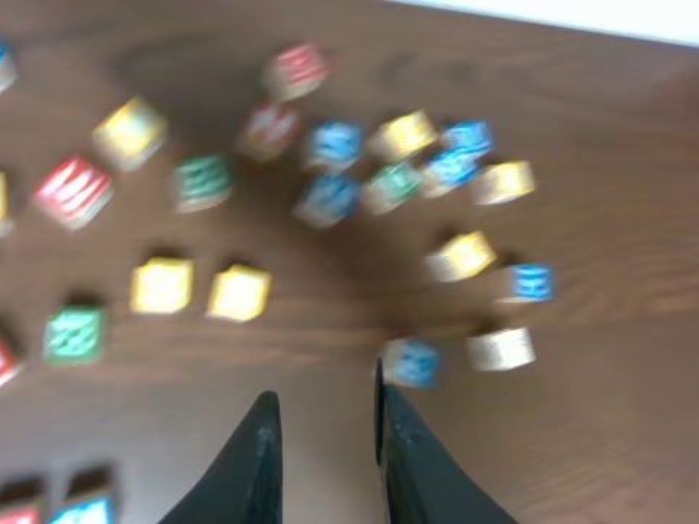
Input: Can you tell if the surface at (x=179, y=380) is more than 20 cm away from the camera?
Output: Yes.
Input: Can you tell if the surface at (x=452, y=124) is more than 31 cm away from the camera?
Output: Yes.
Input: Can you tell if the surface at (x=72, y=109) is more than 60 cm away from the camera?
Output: No.
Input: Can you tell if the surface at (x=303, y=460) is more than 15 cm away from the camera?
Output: Yes.
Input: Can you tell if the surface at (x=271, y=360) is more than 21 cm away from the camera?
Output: Yes.
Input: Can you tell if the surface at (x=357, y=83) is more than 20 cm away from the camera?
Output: Yes.
